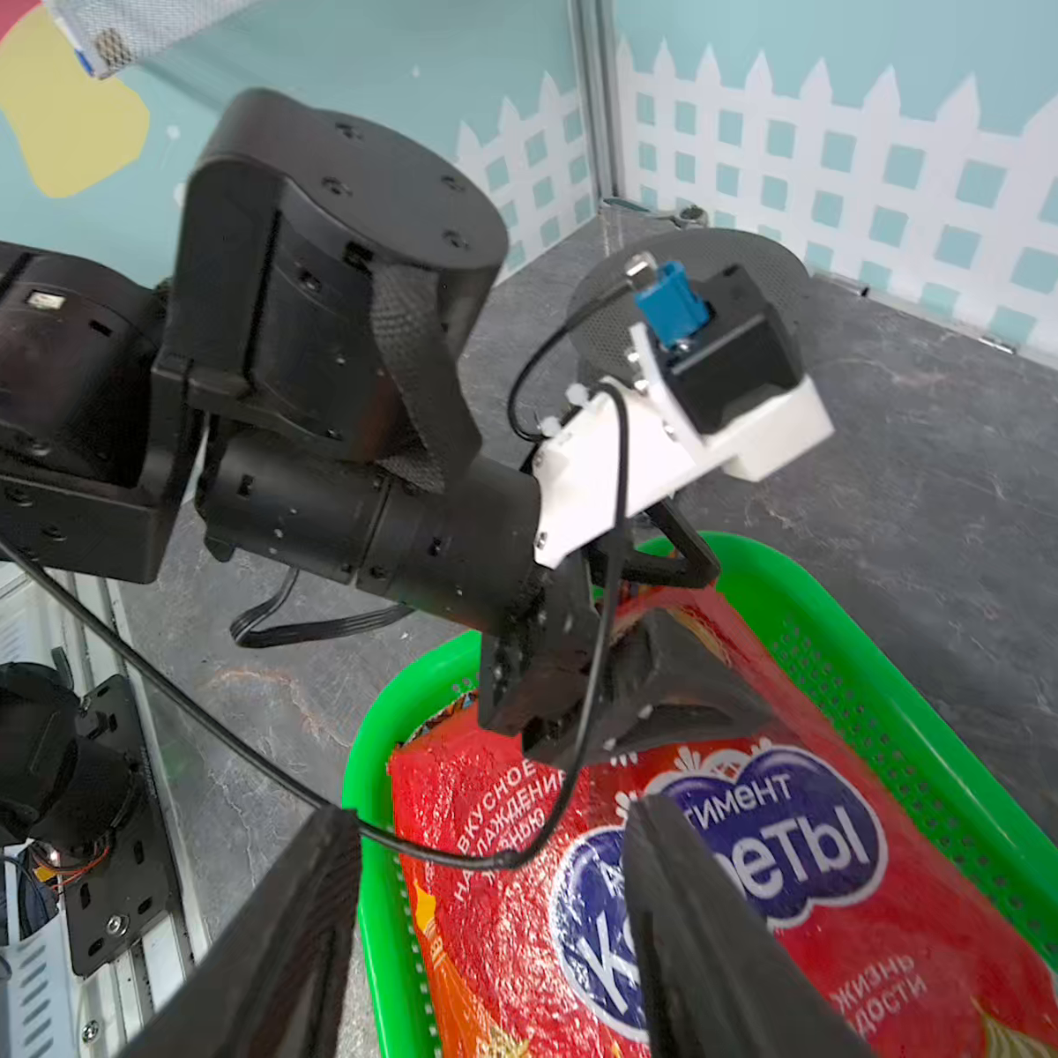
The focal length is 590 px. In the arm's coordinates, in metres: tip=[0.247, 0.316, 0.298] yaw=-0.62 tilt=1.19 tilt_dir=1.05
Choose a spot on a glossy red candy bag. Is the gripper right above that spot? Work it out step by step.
Glossy red candy bag: at (889, 931)
Spot straight below the gripper: (601, 972)
Offset right in the picture ≈ 0.096 m
Offset up in the picture ≈ 0.007 m
Picture right, in the arm's axes = (cos(yaw), sin(yaw)) = (cos(-0.62), sin(-0.62)) = (0.814, -0.581)
Picture up, in the arm's axes = (-sin(yaw), cos(yaw)) = (0.581, 0.814)
Move = offset right * picture right + offset up * picture up = 0.096 * (0.814, -0.581) + 0.007 * (0.581, 0.814) = (0.082, -0.050) m
Goal = tip + move = (0.247, 0.316) + (0.082, -0.050) = (0.329, 0.266) m
Distance to move = sqrt(0.082^2 + (-0.050)^2) = 0.096 m
Lined up (within 0.02 m)? 0.096 >= 0.02, so no
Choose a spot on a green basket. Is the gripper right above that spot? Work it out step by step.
Green basket: at (948, 791)
Spot straight below the gripper: (601, 972)
Offset right in the picture ≈ 0.148 m
Offset up in the picture ≈ 0.058 m
Picture right, in the arm's axes = (cos(yaw), sin(yaw)) = (cos(-0.62), sin(-0.62)) = (0.814, -0.581)
Picture up, in the arm's axes = (-sin(yaw), cos(yaw)) = (0.581, 0.814)
Move = offset right * picture right + offset up * picture up = 0.148 * (0.814, -0.581) + 0.058 * (0.581, 0.814) = (0.154, -0.039) m
Goal = tip + move = (0.247, 0.316) + (0.154, -0.039) = (0.401, 0.277) m
Distance to move = sqrt(0.154^2 + (-0.039)^2) = 0.159 m
Lined up (within 0.02 m)? 0.159 >= 0.02, so no
